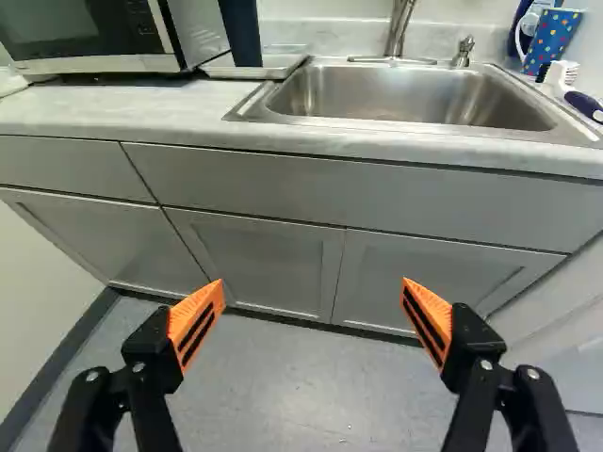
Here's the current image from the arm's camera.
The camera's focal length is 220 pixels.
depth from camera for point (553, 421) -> 7.9 cm
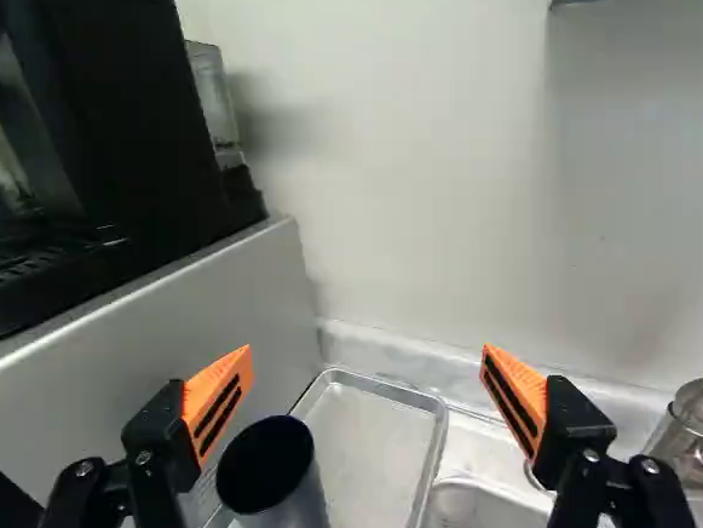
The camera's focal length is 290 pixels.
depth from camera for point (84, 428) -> 21.3 cm
